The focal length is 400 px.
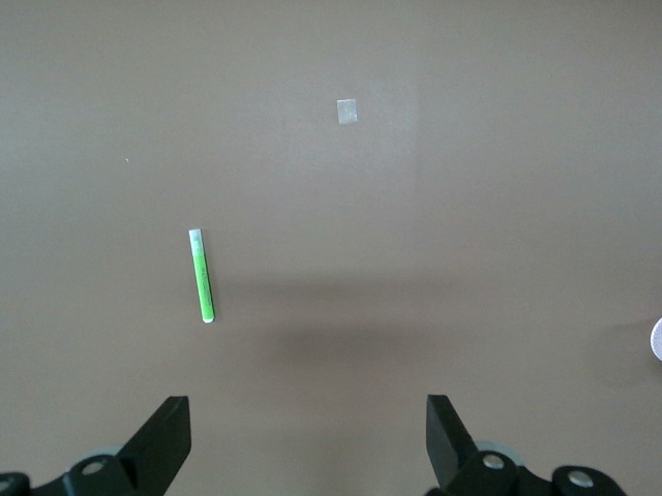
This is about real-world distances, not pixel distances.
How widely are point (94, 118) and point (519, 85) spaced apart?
1.837 ft

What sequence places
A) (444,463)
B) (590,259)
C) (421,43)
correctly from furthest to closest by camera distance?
(590,259)
(421,43)
(444,463)

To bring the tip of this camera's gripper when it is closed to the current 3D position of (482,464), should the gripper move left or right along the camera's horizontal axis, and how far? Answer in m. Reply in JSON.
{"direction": "right", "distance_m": 0.048}

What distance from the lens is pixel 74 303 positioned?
57.4 cm

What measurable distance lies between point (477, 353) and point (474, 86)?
14.24 inches

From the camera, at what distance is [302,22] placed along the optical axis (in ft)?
1.659

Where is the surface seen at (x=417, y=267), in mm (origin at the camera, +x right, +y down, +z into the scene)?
(114, 20, 549)

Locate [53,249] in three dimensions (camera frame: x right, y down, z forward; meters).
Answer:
(-0.398, -0.004, 0.563)

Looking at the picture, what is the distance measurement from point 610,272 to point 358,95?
0.415 meters

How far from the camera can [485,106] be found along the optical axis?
514 mm

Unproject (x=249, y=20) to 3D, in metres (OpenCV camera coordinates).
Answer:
(-0.108, -0.297, 0.507)

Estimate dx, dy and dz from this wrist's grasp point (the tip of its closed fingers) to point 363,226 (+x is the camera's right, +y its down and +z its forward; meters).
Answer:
(0.050, -0.097, 0.379)

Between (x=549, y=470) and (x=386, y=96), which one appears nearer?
(x=386, y=96)

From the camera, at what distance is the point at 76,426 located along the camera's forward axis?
0.604 metres

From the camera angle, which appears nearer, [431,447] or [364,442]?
[431,447]

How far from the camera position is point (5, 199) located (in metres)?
0.554

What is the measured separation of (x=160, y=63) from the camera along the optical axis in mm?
519

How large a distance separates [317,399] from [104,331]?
0.324 meters

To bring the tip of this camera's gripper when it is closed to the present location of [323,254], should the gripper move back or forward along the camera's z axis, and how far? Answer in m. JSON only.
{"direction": "forward", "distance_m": 0.387}

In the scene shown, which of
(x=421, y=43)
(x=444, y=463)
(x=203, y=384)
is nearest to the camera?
(x=444, y=463)

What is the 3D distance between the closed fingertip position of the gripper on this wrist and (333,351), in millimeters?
415

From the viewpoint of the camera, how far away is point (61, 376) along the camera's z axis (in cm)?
59.2

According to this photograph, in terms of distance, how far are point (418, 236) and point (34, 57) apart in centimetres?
55.9

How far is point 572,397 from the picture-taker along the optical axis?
0.570m

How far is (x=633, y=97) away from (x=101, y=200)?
0.714 m

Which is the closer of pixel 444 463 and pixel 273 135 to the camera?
pixel 444 463

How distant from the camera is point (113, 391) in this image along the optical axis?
0.593 metres
